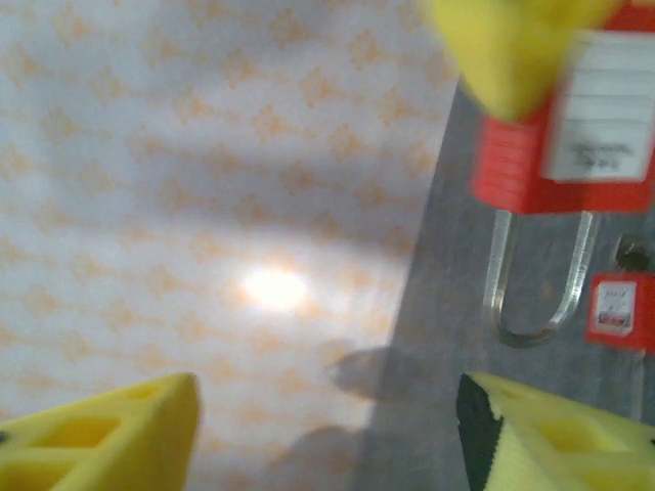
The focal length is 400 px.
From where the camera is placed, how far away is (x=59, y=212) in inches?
24.68

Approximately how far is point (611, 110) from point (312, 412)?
72.8cm

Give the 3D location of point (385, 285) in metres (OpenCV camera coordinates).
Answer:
(0.108, 0.068, 0.693)

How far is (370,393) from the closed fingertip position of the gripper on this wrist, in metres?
0.68

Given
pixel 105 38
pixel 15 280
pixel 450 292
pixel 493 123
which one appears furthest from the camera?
pixel 15 280

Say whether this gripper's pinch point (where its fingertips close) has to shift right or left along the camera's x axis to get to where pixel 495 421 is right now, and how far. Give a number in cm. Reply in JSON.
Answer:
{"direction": "right", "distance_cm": 3.0}

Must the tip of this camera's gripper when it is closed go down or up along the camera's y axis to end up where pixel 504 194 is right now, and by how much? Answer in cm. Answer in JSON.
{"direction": "up", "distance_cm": 4.7}

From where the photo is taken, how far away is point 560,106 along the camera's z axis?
8.4 centimetres

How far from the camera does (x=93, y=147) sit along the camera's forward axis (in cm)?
61.4

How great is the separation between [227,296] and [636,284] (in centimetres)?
56.4

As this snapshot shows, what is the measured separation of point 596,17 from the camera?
0.235ft

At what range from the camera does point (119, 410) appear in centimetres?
7.4

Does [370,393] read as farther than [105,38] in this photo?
Yes

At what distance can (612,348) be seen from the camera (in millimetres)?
268

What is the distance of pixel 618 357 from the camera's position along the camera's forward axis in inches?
10.33

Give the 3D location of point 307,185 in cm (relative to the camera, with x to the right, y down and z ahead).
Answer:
(-2.4, -9.8, 65.3)

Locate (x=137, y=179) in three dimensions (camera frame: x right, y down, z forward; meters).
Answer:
(-0.290, -0.105, 0.629)

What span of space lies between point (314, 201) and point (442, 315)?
27.1 cm

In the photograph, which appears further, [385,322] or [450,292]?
[385,322]

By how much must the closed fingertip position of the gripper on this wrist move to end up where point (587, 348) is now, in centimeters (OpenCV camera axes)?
(19.0, 3.9, 19.4)

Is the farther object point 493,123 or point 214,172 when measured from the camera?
point 214,172

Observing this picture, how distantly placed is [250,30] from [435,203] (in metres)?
0.39

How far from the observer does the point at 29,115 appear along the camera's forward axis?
23.43 inches

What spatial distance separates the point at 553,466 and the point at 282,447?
77.0 centimetres

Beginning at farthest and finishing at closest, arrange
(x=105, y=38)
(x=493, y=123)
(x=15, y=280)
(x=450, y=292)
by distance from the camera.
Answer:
1. (x=15, y=280)
2. (x=105, y=38)
3. (x=450, y=292)
4. (x=493, y=123)

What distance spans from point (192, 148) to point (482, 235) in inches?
17.48

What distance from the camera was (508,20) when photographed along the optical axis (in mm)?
68
